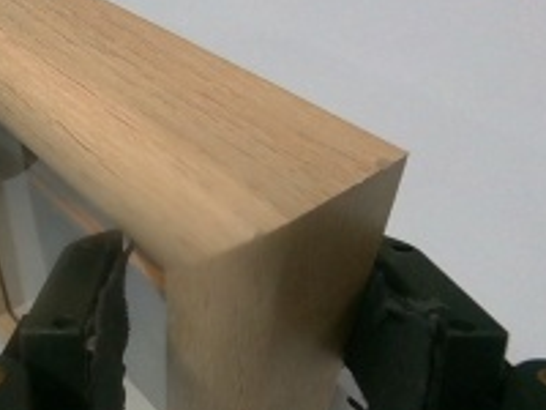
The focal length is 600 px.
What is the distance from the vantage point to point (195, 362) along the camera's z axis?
77 millimetres

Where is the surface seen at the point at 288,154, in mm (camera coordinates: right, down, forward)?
(2, -6, 76)

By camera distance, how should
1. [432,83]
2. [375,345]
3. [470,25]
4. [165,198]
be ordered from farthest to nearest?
[470,25] → [432,83] → [375,345] → [165,198]

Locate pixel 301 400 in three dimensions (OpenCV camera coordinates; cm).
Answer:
(0.4, 3.1, 9.3)

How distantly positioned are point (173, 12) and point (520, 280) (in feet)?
0.78

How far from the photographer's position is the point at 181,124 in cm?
7.9

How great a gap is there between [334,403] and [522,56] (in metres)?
0.19

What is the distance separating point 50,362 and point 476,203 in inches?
7.70

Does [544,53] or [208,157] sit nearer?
[208,157]

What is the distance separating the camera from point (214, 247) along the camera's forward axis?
65 mm

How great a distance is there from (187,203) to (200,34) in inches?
10.94

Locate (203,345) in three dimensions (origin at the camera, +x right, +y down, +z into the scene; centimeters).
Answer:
(-0.9, 1.8, 7.4)

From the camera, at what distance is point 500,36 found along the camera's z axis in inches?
12.01

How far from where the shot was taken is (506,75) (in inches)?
11.23

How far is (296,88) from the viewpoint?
0.29 meters

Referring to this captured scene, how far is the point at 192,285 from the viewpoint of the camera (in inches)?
2.71

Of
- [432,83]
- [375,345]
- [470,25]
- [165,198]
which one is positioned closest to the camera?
[165,198]

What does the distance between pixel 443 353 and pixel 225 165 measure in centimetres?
3.5

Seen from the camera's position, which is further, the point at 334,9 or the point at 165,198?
the point at 334,9

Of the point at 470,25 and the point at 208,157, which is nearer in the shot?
the point at 208,157

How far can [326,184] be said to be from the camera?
0.07 metres

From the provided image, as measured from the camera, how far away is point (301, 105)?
86 millimetres

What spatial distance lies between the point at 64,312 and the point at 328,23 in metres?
0.28
